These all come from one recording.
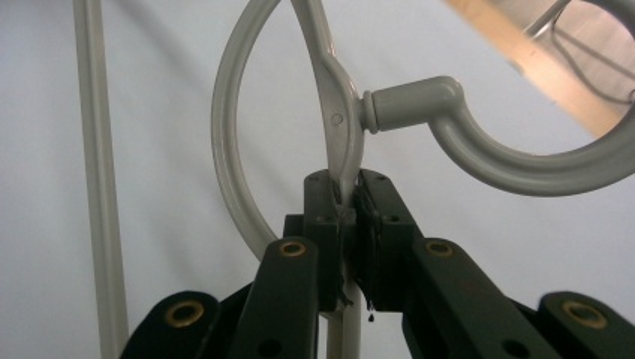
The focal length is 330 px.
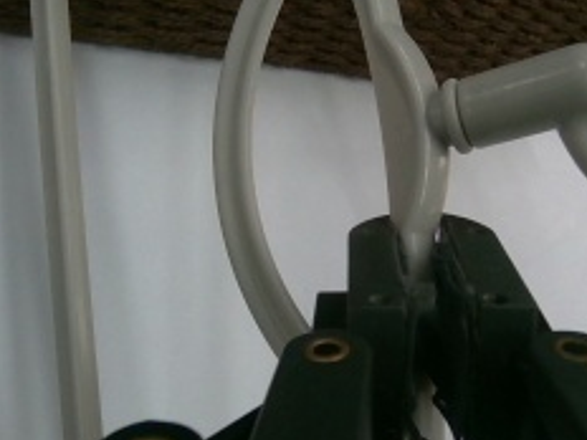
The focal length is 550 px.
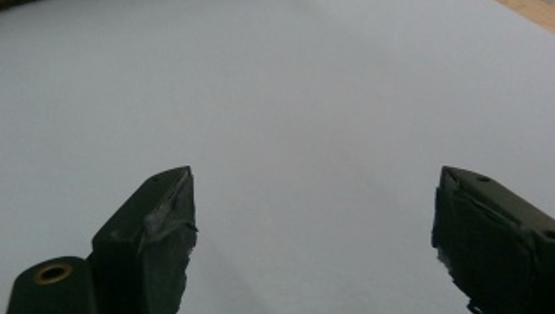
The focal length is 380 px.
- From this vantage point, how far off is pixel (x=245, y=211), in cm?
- 20.2 cm
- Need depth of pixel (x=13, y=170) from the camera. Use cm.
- 20.2 cm
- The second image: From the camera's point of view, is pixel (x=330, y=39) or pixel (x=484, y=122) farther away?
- Pixel (x=330, y=39)
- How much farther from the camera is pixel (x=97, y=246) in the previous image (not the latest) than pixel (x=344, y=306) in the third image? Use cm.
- 7.2 cm
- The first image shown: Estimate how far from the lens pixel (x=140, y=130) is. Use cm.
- 20.8 cm
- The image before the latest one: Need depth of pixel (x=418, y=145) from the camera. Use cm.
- 9.0 cm
